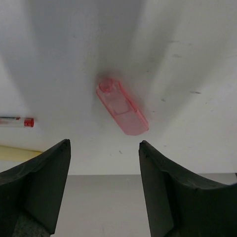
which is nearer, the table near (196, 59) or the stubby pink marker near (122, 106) the table
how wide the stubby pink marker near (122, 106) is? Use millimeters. ~24 millimeters
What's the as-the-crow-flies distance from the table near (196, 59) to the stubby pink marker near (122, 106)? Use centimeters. ~6.7 centimeters
